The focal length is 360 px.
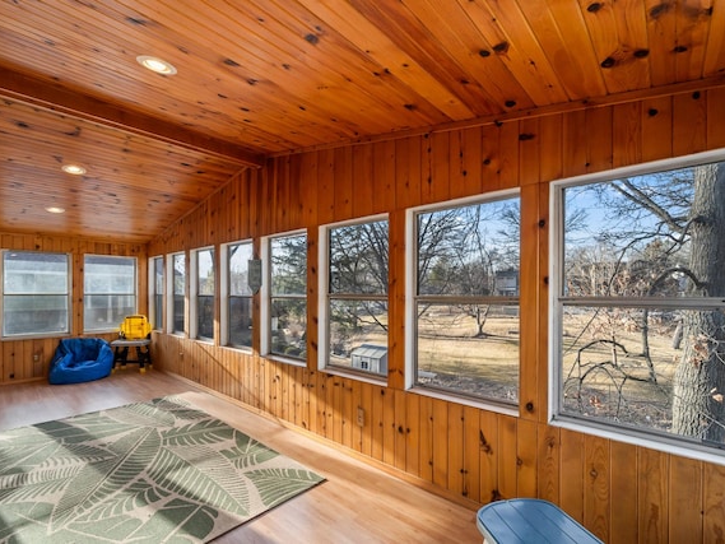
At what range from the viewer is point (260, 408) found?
4165 millimetres

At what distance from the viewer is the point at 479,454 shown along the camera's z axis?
7.88 feet

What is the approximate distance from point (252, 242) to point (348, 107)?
7.62 ft

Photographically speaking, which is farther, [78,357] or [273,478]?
[78,357]

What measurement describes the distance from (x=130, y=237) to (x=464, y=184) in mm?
6319

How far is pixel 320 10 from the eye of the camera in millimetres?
1546

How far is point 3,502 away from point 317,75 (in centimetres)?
346

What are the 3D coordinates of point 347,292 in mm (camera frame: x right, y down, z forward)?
(-144, 193, 3400)

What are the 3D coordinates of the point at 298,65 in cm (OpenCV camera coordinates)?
(-36, -115, 201)

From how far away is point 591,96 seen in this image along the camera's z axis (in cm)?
199

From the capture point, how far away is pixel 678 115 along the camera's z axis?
1.80 metres

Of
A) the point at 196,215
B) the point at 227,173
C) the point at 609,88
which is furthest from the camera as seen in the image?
the point at 196,215

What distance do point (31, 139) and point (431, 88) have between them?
3.55 m

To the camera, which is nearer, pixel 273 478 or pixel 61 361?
pixel 273 478

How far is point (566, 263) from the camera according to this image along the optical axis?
2.20 meters

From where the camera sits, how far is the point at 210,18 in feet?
5.50

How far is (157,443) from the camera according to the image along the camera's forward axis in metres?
3.32

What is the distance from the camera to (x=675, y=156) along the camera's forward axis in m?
1.80

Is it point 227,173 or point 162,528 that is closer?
point 162,528

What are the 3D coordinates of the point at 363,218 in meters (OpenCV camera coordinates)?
(0.01, -0.47, 3.16)

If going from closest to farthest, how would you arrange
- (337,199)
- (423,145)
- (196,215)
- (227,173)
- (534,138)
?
1. (534,138)
2. (423,145)
3. (337,199)
4. (227,173)
5. (196,215)

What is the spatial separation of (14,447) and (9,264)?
3844 mm

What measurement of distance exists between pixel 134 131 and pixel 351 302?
235 centimetres
